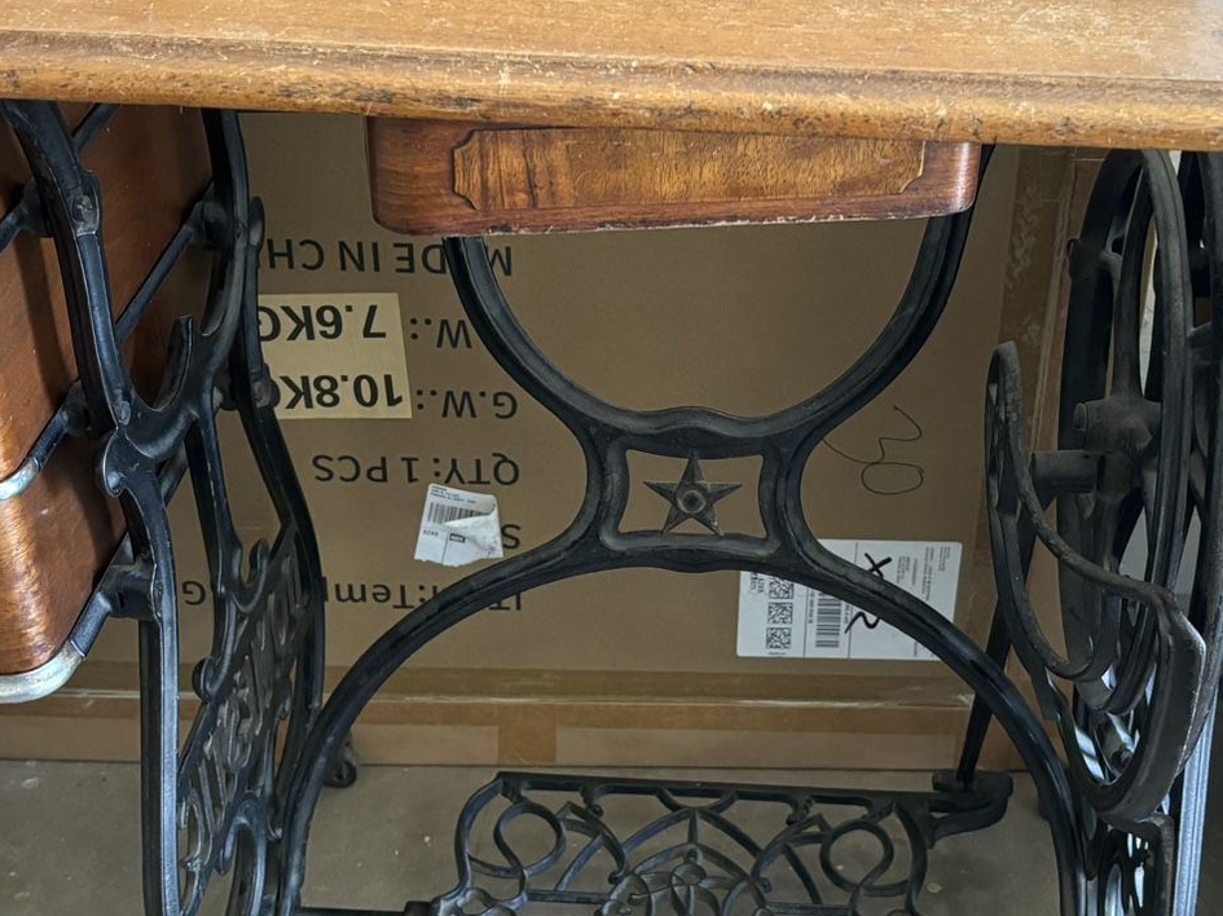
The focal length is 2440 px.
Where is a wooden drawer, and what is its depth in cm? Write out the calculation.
Pixel: (652, 179)
Edge pixels: (374, 179), (976, 179)
Size in the image = 976 - 374 = 602 px
True size ≈ 22.1 cm
Depth = focal length × true size / size in the image = 2440 × 22.1 / 602 = 89.6 cm
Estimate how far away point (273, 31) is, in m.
0.85
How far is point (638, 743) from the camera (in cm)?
143.0
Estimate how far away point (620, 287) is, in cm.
127.0
